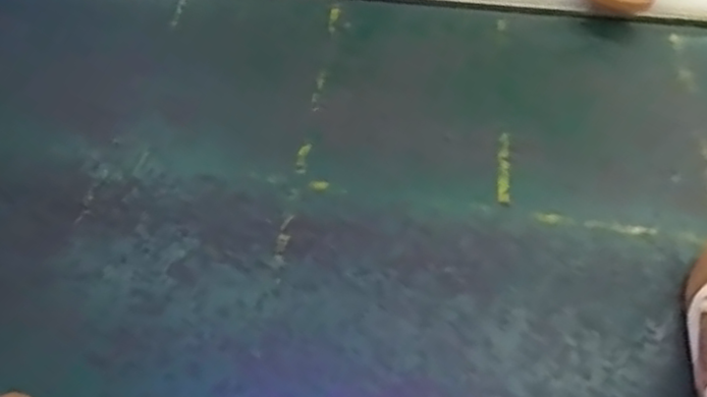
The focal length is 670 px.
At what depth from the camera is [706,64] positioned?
43.97 inches

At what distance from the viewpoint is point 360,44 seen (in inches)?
44.22

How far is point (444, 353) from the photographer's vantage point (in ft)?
2.531

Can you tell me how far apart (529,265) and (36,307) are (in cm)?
60.5

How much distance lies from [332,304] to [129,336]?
0.241m

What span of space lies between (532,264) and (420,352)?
7.35 inches

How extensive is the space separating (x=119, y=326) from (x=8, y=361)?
0.137 metres

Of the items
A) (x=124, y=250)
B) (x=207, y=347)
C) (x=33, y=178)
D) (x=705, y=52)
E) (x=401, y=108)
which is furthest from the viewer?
(x=705, y=52)

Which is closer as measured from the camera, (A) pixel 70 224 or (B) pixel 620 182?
(A) pixel 70 224

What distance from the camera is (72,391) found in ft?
2.285

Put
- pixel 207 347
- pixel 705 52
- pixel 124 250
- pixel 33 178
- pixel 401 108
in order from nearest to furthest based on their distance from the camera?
pixel 207 347 → pixel 124 250 → pixel 33 178 → pixel 401 108 → pixel 705 52

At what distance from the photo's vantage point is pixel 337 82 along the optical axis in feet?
3.477

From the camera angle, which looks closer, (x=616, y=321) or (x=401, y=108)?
(x=616, y=321)

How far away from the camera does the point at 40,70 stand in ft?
3.571

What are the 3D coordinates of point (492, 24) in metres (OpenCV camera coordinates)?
(0.221, -0.284, 1.138)

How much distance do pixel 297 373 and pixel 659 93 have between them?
27.34 inches

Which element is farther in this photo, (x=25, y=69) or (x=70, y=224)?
(x=25, y=69)

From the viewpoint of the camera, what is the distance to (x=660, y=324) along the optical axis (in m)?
0.821

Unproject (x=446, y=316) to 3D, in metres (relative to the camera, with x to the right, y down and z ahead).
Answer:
(0.104, 0.136, 0.802)

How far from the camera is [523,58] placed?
1093mm

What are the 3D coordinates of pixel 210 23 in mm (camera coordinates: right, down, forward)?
(-254, -310, 1157)

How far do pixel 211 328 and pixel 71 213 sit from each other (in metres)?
0.268

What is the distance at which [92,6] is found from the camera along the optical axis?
114.2cm
